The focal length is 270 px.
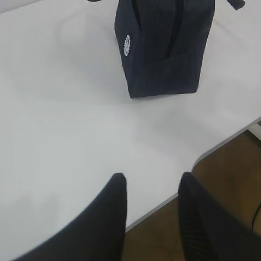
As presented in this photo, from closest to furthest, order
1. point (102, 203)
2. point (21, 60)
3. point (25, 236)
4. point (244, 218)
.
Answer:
1. point (102, 203)
2. point (25, 236)
3. point (21, 60)
4. point (244, 218)

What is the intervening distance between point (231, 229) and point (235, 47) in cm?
54.2

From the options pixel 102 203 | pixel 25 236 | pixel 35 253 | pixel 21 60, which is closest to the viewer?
pixel 35 253

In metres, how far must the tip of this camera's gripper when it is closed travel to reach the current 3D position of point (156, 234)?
0.923

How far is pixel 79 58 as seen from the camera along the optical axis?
550 millimetres

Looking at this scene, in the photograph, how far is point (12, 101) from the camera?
0.489m

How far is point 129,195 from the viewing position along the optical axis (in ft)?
1.222

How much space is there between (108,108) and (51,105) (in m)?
0.100

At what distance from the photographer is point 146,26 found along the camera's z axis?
0.357 metres

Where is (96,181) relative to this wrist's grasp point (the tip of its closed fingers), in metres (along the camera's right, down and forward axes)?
(-0.058, 0.042, 0.267)

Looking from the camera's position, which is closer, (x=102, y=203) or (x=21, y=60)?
(x=102, y=203)

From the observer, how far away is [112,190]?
10.0 centimetres

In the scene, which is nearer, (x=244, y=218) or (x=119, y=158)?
(x=119, y=158)

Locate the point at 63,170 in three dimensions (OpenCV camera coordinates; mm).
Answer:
(-97, 58, 402)

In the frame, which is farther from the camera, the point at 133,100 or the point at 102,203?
the point at 133,100

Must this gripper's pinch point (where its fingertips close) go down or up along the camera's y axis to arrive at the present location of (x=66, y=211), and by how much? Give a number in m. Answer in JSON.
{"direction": "down", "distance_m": 0.075}

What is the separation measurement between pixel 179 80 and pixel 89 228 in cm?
39.4

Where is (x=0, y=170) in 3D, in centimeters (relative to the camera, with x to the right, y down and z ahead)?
(-18.8, 5.8, 40.9)

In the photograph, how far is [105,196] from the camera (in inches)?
3.78

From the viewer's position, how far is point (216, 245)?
0.217 ft

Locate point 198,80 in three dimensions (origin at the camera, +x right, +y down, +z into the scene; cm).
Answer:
(12.1, -8.9, 46.7)

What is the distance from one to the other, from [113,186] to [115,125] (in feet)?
1.126

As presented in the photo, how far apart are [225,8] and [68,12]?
14.96 inches

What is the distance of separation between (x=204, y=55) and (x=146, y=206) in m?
0.334

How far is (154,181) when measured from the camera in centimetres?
38.2

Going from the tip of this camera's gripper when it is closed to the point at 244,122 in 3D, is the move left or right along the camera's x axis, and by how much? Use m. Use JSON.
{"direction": "right", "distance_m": 0.177}

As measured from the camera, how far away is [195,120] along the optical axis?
44.1 cm
